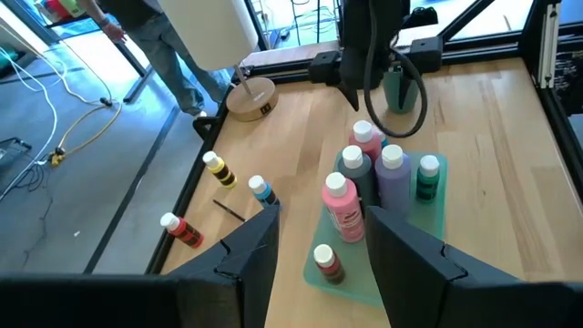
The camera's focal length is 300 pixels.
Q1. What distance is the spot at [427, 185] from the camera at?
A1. 46.4 cm

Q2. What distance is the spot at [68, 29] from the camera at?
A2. 377.3 cm

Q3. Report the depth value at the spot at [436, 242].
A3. 7.4 cm

